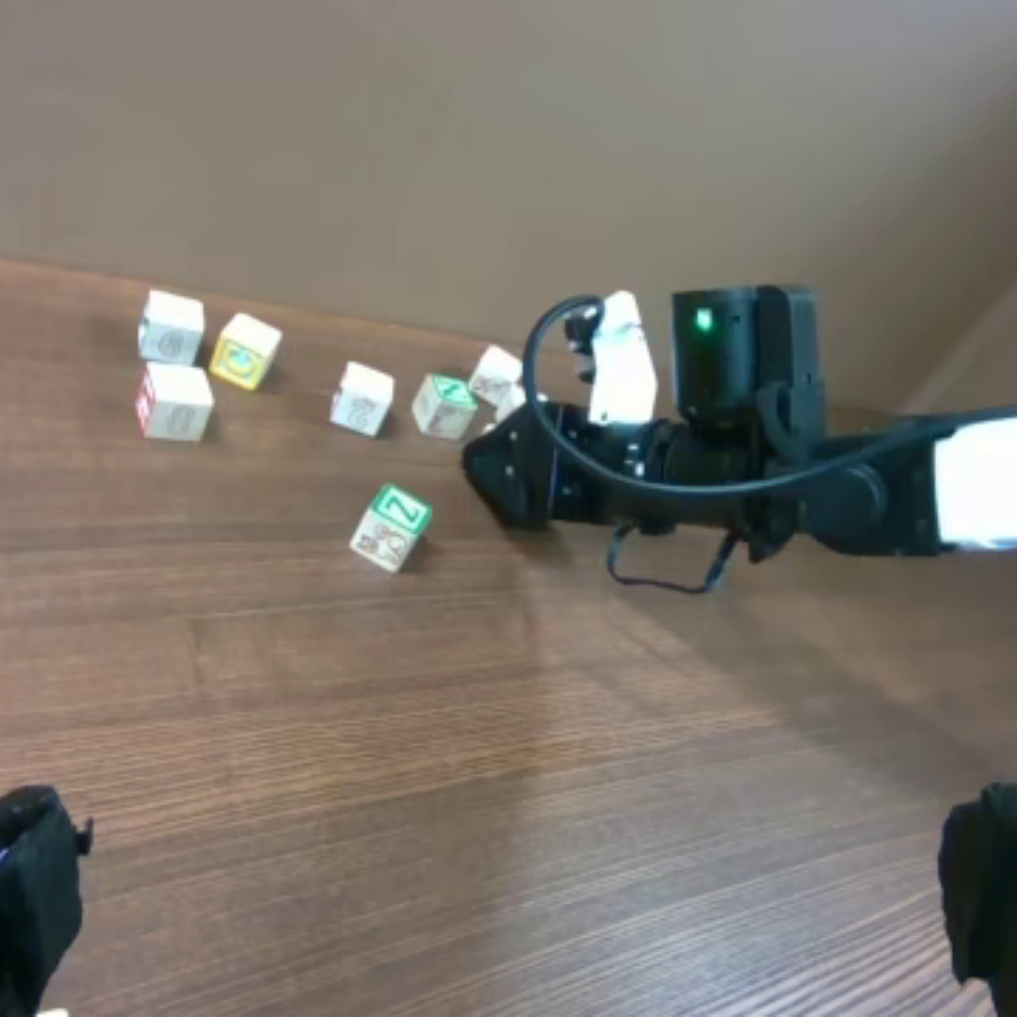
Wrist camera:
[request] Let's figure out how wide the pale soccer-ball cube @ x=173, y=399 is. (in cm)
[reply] 3.7
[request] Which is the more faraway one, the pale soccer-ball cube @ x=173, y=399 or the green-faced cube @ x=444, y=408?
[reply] green-faced cube
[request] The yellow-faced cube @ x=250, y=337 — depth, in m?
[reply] 0.544
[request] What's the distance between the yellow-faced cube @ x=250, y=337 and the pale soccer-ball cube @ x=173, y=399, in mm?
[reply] 86
